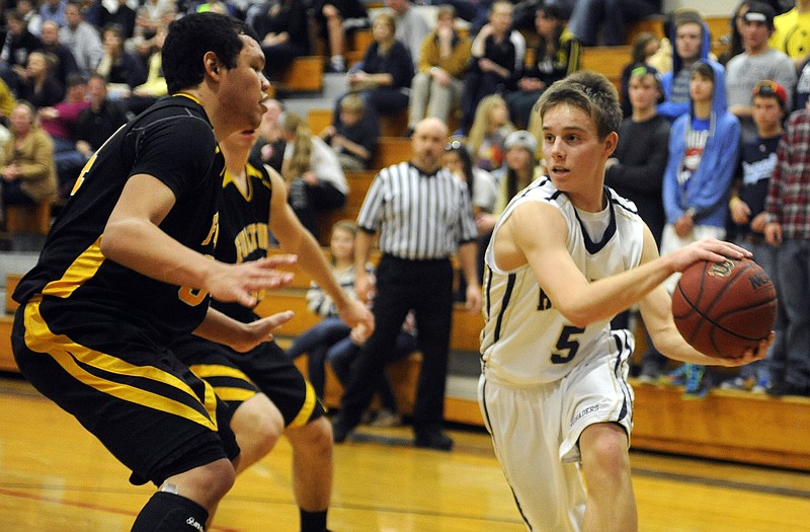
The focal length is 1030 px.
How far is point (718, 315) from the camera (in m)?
3.008
